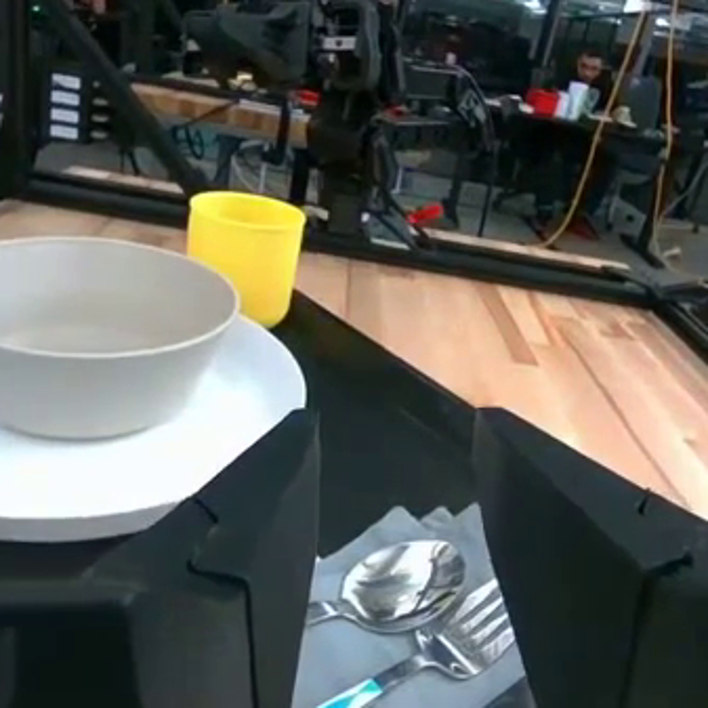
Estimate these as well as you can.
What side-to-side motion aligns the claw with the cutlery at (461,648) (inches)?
1.5 inches to the right, more or less.
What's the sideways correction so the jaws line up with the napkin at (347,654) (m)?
Around 0.011 metres to the left.
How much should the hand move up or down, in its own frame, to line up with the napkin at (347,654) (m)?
You'd move 0.164 metres down.
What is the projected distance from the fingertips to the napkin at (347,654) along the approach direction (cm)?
About 11.6 centimetres along the axis.
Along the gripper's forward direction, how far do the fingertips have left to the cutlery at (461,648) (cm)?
12.6 centimetres forward.
